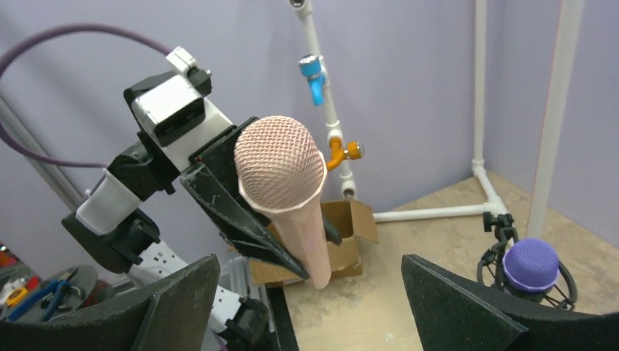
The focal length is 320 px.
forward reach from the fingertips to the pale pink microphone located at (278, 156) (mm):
36
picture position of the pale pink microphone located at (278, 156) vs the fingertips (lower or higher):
higher
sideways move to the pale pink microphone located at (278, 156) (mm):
left by 15
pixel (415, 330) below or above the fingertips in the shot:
below
